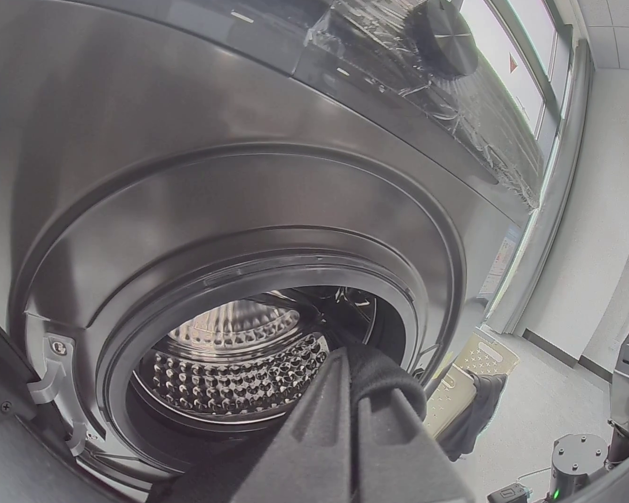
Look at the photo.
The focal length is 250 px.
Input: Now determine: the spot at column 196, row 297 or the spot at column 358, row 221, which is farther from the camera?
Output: spot at column 358, row 221
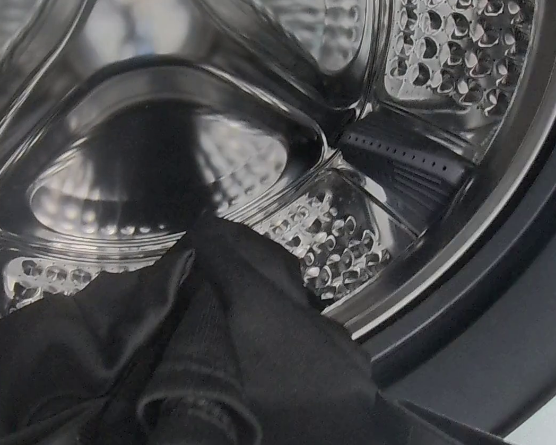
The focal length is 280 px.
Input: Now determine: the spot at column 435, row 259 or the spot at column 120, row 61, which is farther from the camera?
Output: spot at column 120, row 61
